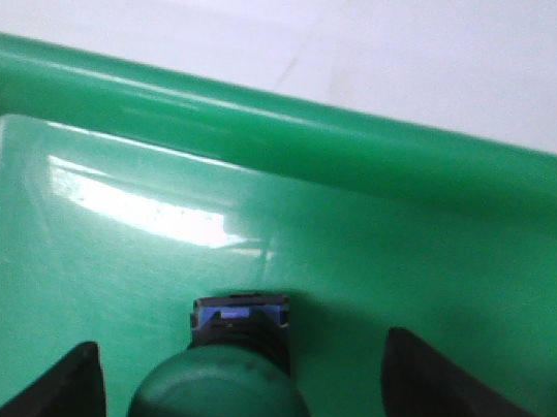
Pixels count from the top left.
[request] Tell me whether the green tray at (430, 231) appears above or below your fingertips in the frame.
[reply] In the frame, the green tray at (430, 231) is above the fingertips.
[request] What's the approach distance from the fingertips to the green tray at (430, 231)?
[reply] Still 6.2 centimetres.
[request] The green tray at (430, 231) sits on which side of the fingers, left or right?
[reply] Right.
